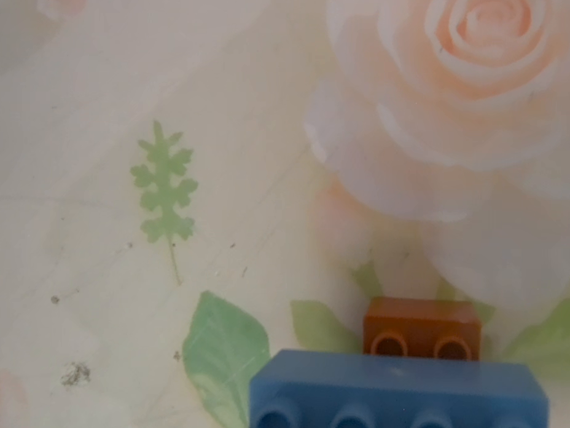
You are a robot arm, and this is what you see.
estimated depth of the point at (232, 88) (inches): 5.5
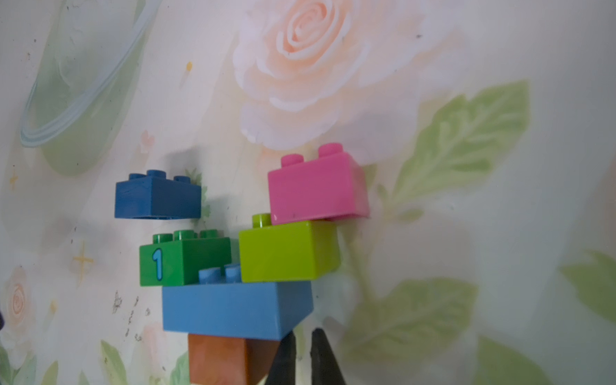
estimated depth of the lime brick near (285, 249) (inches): 3.3
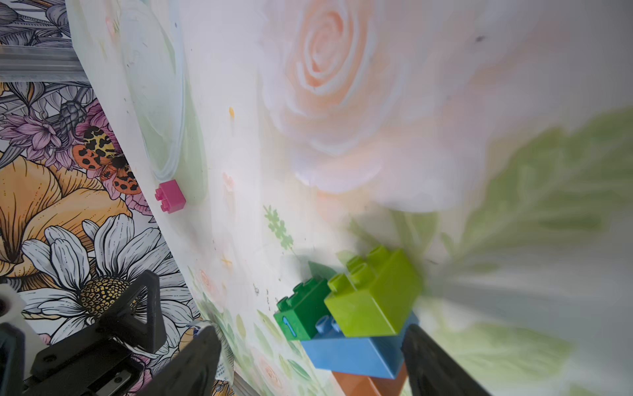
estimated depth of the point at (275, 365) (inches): 12.6
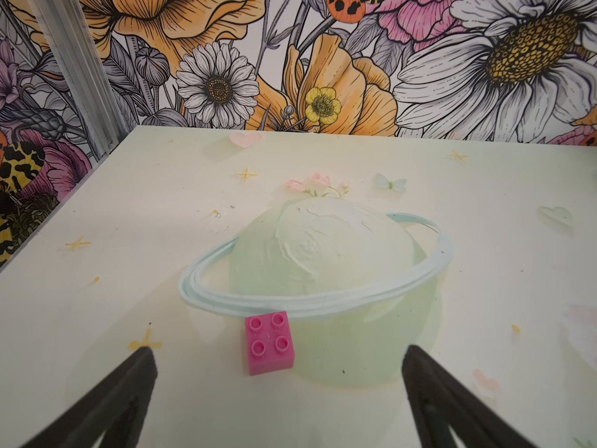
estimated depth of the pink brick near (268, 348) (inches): 6.8
